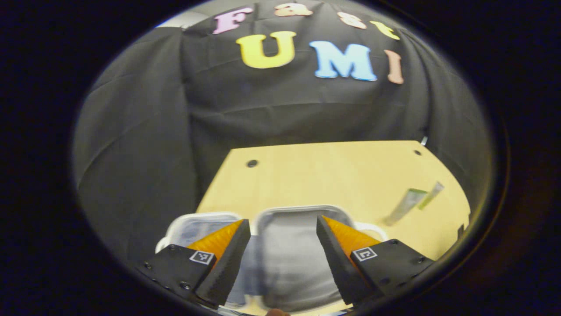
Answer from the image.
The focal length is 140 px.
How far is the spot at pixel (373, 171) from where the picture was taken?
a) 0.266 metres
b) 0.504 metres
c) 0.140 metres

b) 0.504 metres

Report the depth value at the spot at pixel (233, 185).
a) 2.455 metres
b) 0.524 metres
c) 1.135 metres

b) 0.524 metres

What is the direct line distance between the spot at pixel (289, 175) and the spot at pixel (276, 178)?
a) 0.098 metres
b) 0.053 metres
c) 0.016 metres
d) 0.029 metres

b) 0.053 metres

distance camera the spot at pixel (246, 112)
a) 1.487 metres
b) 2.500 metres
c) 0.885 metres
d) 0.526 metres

c) 0.885 metres

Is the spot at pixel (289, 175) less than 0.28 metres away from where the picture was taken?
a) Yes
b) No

b) No

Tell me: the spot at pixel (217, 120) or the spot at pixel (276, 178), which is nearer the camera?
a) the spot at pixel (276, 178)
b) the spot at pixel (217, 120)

a) the spot at pixel (276, 178)

